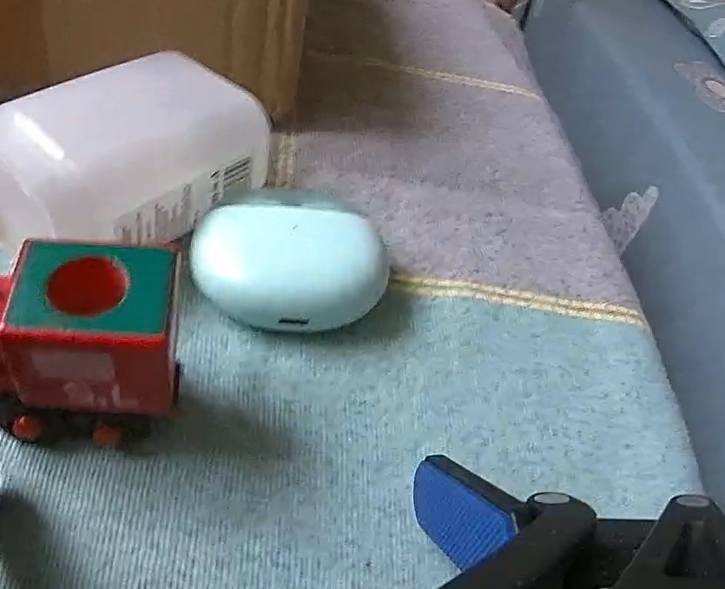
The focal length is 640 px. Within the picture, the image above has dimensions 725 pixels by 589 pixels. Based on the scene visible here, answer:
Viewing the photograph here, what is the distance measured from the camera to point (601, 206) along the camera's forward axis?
2.447 ft

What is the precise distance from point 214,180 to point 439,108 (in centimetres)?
14.7

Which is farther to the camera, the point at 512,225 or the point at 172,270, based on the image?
the point at 512,225

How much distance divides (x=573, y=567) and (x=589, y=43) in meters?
0.865

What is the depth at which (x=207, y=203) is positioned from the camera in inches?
7.70

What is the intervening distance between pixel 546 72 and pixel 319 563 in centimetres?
93.9

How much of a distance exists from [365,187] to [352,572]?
14.6 cm

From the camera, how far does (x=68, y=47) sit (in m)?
0.213

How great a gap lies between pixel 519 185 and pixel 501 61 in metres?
0.128

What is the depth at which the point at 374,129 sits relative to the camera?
0.902 ft

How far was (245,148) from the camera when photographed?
0.647 feet

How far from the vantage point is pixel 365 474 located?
0.543ft

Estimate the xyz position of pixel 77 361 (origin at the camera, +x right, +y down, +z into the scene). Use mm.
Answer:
(-57, 14, 122)

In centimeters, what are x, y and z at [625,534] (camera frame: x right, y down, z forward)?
(4.3, 3.6, 9.0)

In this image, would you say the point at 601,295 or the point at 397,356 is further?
the point at 601,295

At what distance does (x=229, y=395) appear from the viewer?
0.171 metres

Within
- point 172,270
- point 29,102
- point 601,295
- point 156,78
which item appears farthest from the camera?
point 601,295

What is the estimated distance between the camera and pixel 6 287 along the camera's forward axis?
12.5 cm

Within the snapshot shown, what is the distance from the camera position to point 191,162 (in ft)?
0.599

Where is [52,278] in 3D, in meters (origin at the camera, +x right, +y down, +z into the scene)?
(-0.064, -0.003, 0.124)

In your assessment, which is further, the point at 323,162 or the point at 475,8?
the point at 475,8

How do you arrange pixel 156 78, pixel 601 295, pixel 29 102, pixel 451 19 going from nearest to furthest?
pixel 29 102
pixel 156 78
pixel 601 295
pixel 451 19

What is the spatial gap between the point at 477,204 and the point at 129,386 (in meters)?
0.167
